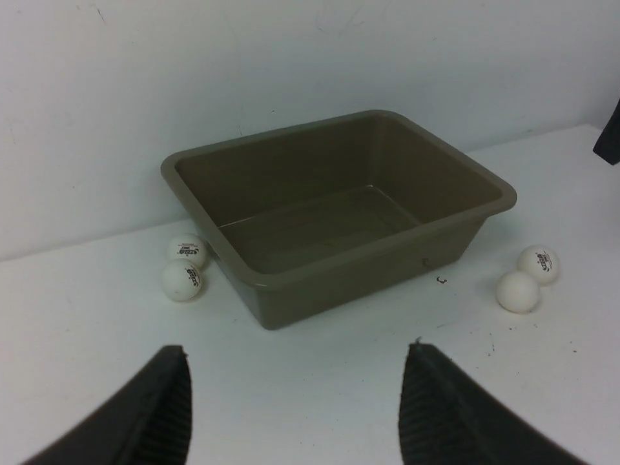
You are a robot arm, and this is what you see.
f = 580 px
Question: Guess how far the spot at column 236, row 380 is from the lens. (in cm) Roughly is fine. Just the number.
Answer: 49

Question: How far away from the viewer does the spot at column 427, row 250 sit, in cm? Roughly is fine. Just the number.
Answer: 56

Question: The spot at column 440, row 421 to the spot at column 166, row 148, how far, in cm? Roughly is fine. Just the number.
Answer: 56

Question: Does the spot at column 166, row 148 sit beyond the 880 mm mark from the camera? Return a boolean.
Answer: false

